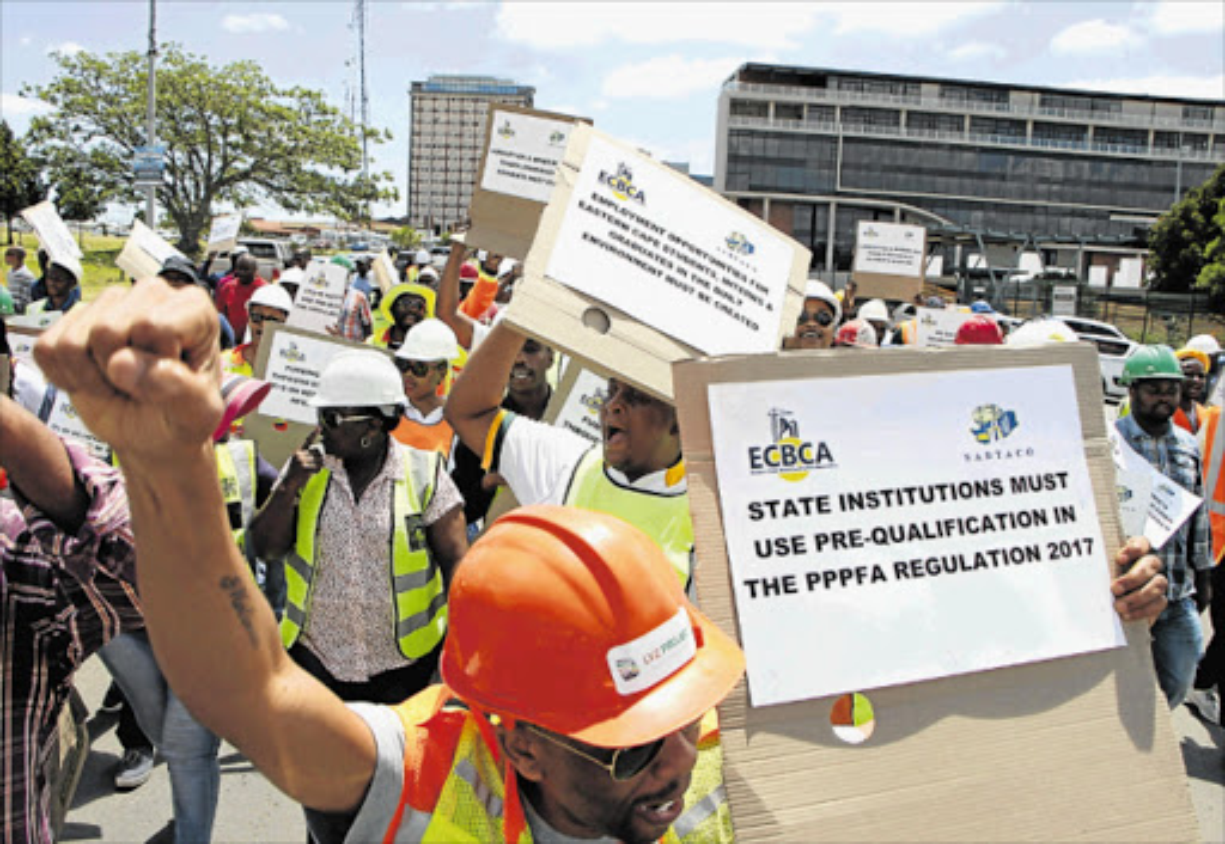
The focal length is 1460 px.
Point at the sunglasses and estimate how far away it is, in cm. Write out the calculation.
Location: (618, 761)
Edges: (525, 725), (651, 761)
Span in pixels = √((651 − 525)² + (761 − 725)²) = 131 px
Actual span ≈ 13.1 cm
Distance = focal length × actual span ÷ span in pixels = 1460 × 13.1 ÷ 131 = 146.0 cm
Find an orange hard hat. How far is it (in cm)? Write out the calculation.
Location: (582, 630)
Edges: (455, 577), (728, 692)
Span in pixels = √((728 − 455)² + (692 − 577)²) = 296 px
Actual span ≈ 28.8 cm
Distance = focal length × actual span ÷ span in pixels = 1460 × 28.8 ÷ 296 = 142.1 cm
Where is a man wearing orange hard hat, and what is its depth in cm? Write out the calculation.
Location: (515, 637)
Edges: (37, 350), (716, 780)
Span in pixels = √((716 − 37)² + (780 − 350)²) = 804 px
Actual span ≈ 78.0 cm
Distance = focal length × actual span ÷ span in pixels = 1460 × 78.0 ÷ 804 = 141.6 cm
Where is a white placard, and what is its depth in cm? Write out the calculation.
Location: (910, 529)
Edges: (723, 524), (1096, 529)
Span in pixels = √((1096 − 723)² + (529 − 524)²) = 373 px
Actual span ≈ 42.6 cm
Distance = focal length × actual span ÷ span in pixels = 1460 × 42.6 ÷ 373 = 166.7 cm
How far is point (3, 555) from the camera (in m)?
1.558
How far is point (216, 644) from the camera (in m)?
1.248
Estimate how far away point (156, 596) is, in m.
1.224
